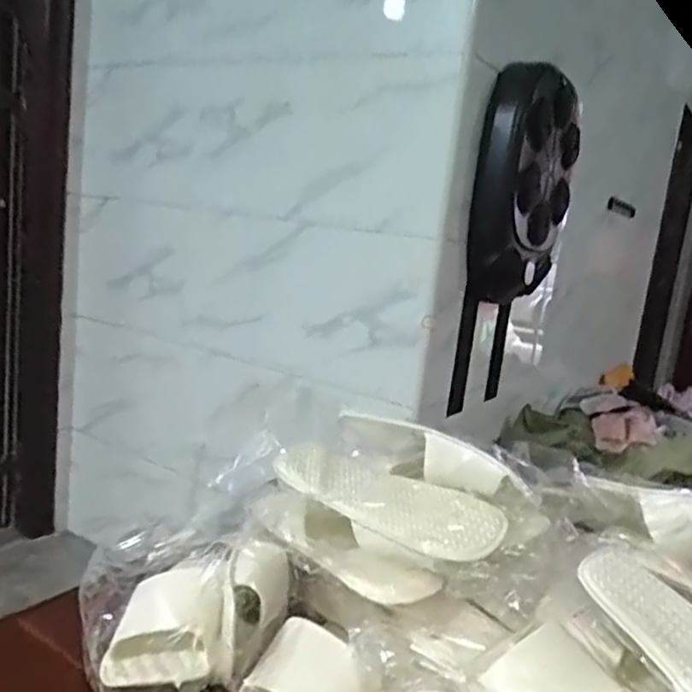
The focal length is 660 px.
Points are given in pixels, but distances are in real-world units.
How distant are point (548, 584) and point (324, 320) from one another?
1.20 meters

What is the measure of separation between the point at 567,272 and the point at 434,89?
1.48 meters

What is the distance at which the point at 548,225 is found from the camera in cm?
169.8

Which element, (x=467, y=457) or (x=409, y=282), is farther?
(x=409, y=282)

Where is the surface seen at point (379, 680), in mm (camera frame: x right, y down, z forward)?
(28, 278, 545)

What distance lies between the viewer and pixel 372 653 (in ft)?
1.82

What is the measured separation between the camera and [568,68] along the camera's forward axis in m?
2.08

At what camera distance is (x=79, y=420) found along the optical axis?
222.1 cm

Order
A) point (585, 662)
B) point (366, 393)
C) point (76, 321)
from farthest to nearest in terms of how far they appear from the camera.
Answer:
point (76, 321) → point (366, 393) → point (585, 662)

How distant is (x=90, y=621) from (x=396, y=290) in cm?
109.7

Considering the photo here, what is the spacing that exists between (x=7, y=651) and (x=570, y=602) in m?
0.49

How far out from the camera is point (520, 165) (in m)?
1.53

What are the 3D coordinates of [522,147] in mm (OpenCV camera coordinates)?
(411, -463, 1530)

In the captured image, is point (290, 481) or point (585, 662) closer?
point (585, 662)

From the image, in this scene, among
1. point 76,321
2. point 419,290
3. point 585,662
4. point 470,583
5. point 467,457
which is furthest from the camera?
point 76,321

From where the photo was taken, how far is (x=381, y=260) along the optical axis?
5.058ft

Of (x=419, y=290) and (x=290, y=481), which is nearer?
(x=290, y=481)

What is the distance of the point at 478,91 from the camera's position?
1.48 meters

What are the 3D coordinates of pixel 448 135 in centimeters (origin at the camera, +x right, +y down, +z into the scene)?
(23.0, -47.5, 148.0)

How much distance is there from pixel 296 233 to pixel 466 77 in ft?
1.79

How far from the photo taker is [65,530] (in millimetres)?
2324

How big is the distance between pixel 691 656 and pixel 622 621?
0.191 feet

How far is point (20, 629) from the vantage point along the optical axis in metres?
0.62
